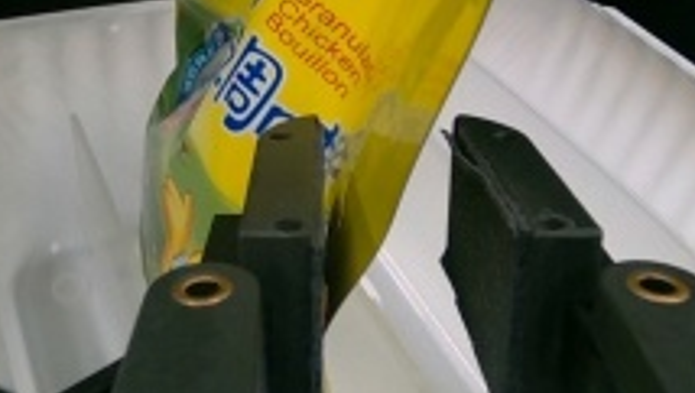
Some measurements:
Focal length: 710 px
the point at (x=193, y=147) observed depth (centimeters): 15.1
the point at (x=355, y=164) or the point at (x=634, y=219) in front: point at (x=355, y=164)
depth of the point at (x=306, y=86) (centimeters): 12.4
direct distance the point at (x=660, y=170)–the point at (x=495, y=235) (centimeters): 20.5
depth of the point at (x=660, y=170) (centimeters): 26.2
the point at (x=495, y=235) depth (from camera) (centimeters): 8.2
the point at (x=21, y=134) depth estimate (centimeters): 21.8
